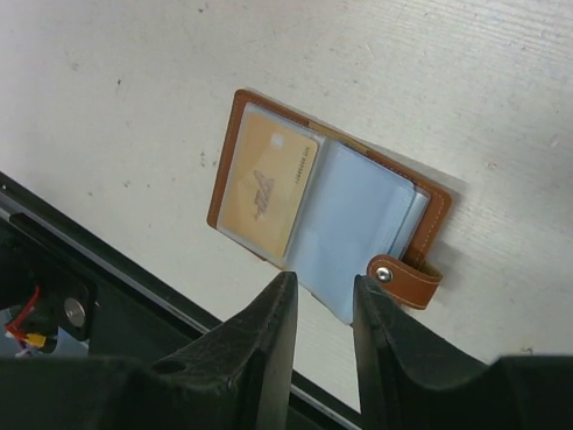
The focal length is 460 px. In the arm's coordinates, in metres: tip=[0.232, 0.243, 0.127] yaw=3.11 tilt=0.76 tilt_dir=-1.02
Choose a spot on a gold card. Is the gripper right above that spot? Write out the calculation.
Gold card: at (268, 185)
Spot straight below the gripper: (422, 214)
Gap right in the picture ≈ -0.107 m
Gap up in the picture ≈ 0.004 m
Picture right, in the arm's axes = (cos(yaw), sin(yaw)) = (cos(3.11), sin(3.11)) = (-1.000, 0.032)
Picture up, in the arm's axes = (-sin(yaw), cos(yaw)) = (-0.032, -1.000)
Move = gap right × picture right + gap up × picture up = -0.107 × (-1.000, 0.032) + 0.004 × (-0.032, -1.000) = (0.107, -0.007) m
New position = tip + move = (0.232, 0.243) + (0.107, -0.007) = (0.339, 0.236) m
Length of the move = √(0.107² + (-0.007)²) = 0.107 m
Lined up (within 0.02 m)? 0.107 ≥ 0.02, so no
